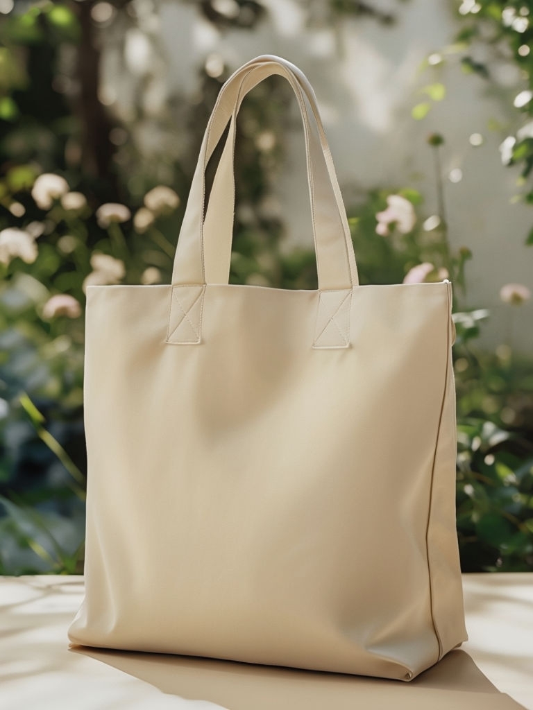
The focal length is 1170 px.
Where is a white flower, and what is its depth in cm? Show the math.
Pixel: (396, 215)
Edges: (377, 231), (411, 203)
Size in pixels = √((411 - 377)² + (231 - 203)²) = 44 px
Physical size ≈ 6.6 cm
Distance = focal length · physical size / size in pixels = 1170 · 6.6 / 44 = 175.5 cm
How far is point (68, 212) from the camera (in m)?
1.854
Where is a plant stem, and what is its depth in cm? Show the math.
Pixel: (443, 211)
Edges: (434, 145), (452, 280)
Size in pixels = √((452 - 434)² + (280 - 145)²) = 136 px
Physical size ≈ 20.9 cm
Distance = focal length · physical size / size in pixels = 1170 · 20.9 / 136 = 179.8 cm
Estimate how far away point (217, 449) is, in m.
1.175
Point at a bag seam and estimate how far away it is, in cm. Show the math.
Pixel: (432, 485)
Edges: (437, 659), (448, 284)
Size in pixels = √((448 - 437)² + (659 - 284)²) = 375 px
Physical size ≈ 36.6 cm
Distance = focal length · physical size / size in pixels = 1170 · 36.6 / 375 = 114.2 cm
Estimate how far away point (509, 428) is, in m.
1.789
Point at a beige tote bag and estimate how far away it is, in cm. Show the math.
Pixel: (269, 448)
Edges: (239, 68), (291, 665)
Size in pixels = √((291 - 239)² + (665 - 68)²) = 599 px
Physical size ≈ 59.5 cm
Distance = focal length · physical size / size in pixels = 1170 · 59.5 / 599 = 116.2 cm
